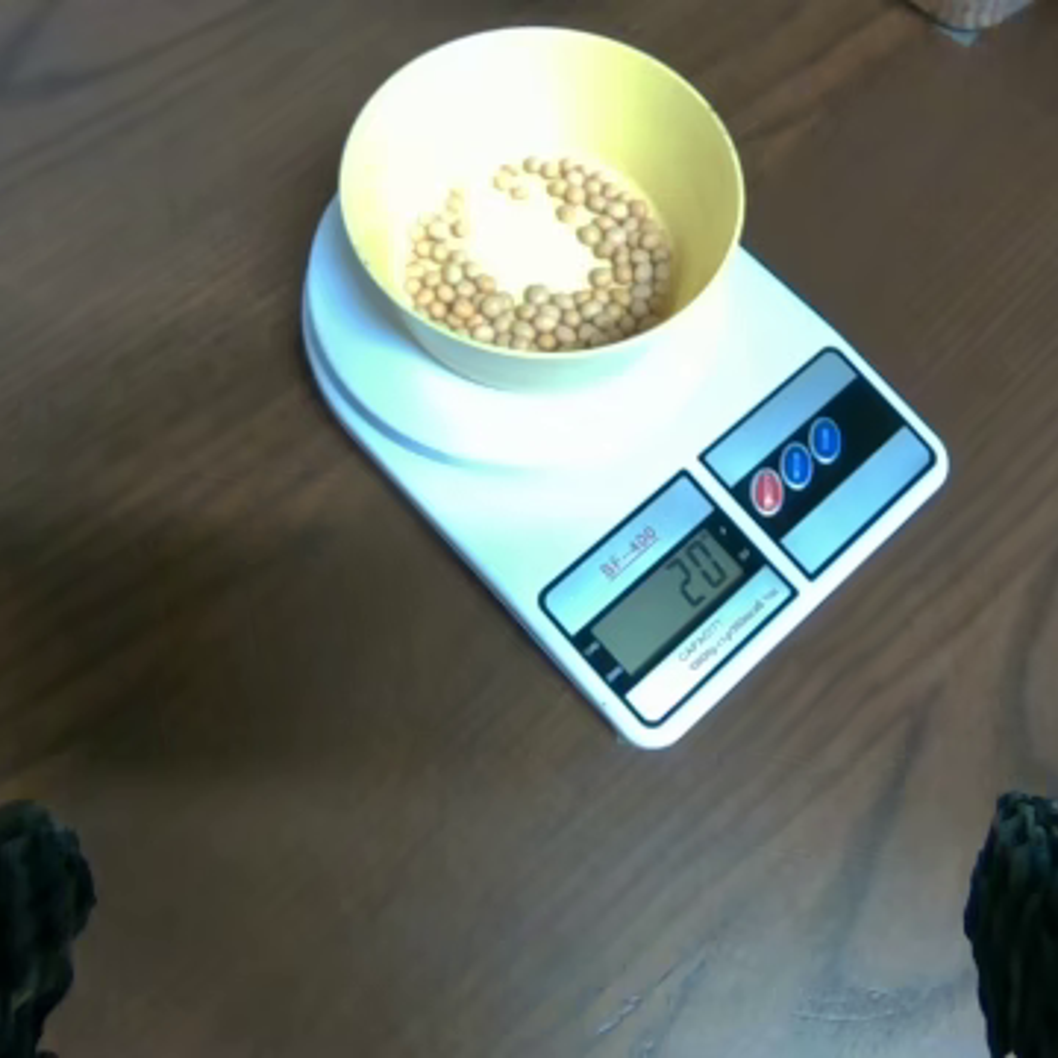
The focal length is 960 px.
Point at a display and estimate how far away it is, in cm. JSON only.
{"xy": [689, 583], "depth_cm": 30.5}
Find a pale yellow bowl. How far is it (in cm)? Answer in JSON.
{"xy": [551, 92], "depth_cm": 31.3}
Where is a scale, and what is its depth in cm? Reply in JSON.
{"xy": [662, 504], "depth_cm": 31.1}
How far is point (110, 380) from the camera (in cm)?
34.3
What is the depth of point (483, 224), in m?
0.315
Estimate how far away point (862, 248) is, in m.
0.375
